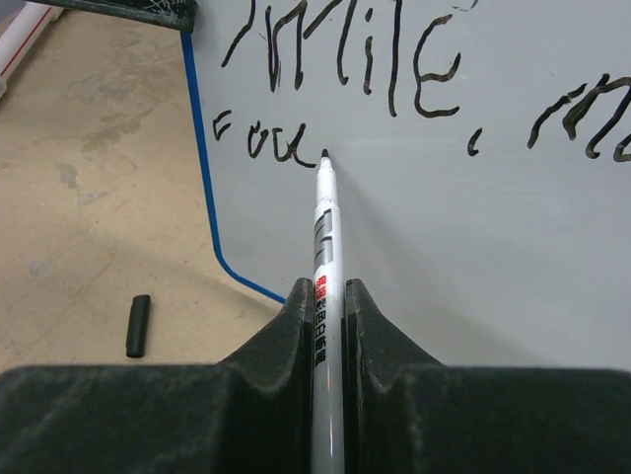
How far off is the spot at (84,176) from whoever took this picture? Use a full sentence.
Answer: The spot at (84,176) sits 38.7 centimetres from the camera.
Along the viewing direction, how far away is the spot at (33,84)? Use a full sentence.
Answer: The z-distance from the camera to the spot at (33,84) is 47.3 centimetres.
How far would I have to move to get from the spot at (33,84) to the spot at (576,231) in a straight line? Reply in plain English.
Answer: Straight-line distance, the spot at (33,84) to the spot at (576,231): 53.8 centimetres.
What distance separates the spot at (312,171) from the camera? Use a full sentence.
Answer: From the viewpoint of this photo, the spot at (312,171) is 20.0 centimetres away.
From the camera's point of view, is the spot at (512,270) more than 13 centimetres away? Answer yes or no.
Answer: yes
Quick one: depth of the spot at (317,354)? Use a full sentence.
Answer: The z-distance from the camera to the spot at (317,354) is 10.9 centimetres.
